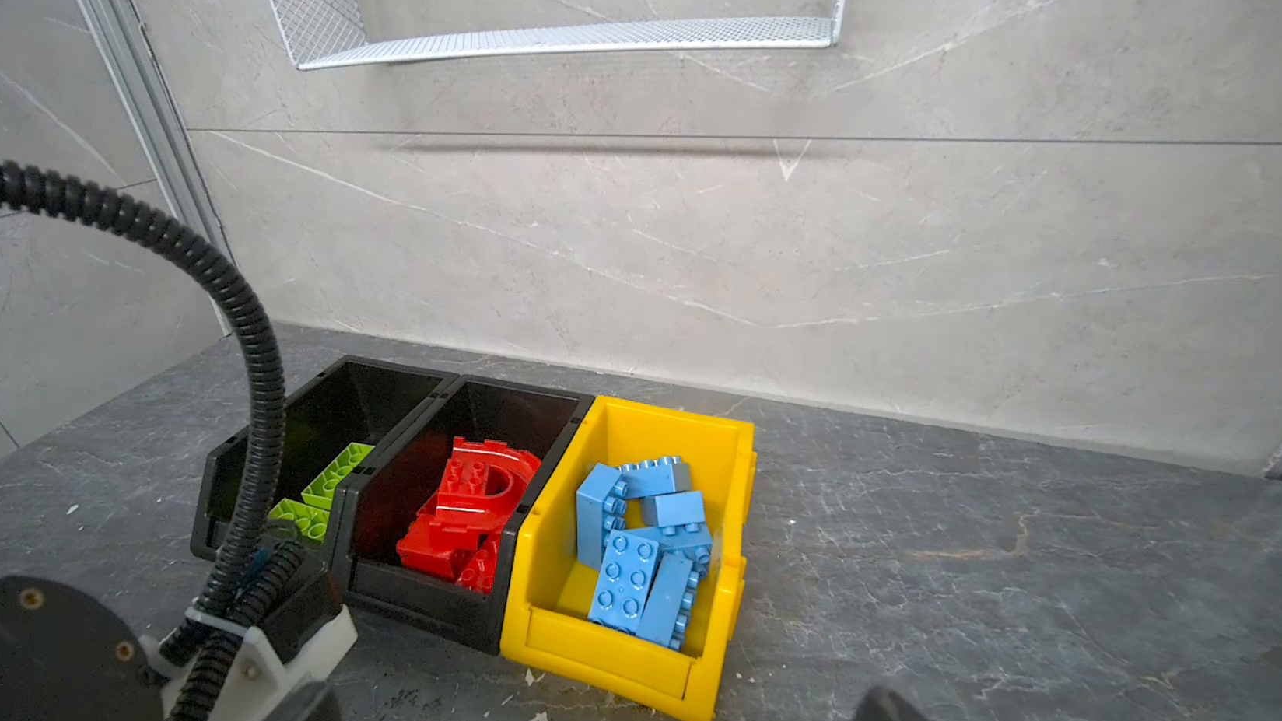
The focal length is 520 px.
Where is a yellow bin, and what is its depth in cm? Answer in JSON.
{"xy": [551, 637], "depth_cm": 28.7}
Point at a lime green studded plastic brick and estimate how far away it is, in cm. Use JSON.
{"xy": [307, 517], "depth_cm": 38.8}
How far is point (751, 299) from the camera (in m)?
0.530
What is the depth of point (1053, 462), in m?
0.445
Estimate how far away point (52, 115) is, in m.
0.572
